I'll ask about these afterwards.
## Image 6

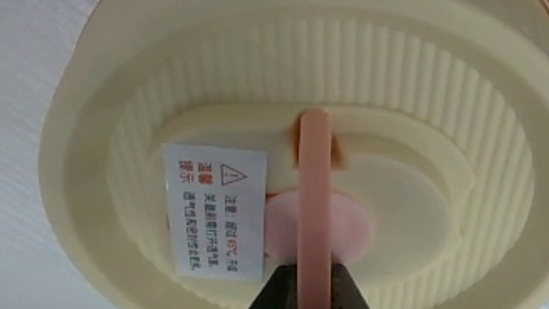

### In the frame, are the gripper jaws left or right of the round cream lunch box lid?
left

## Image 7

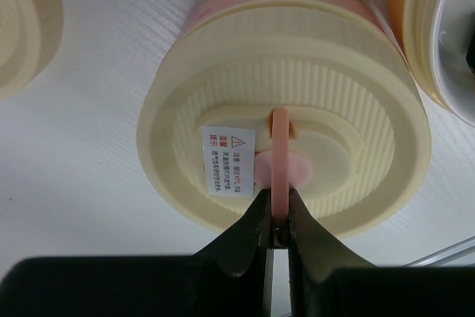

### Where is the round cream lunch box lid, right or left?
right

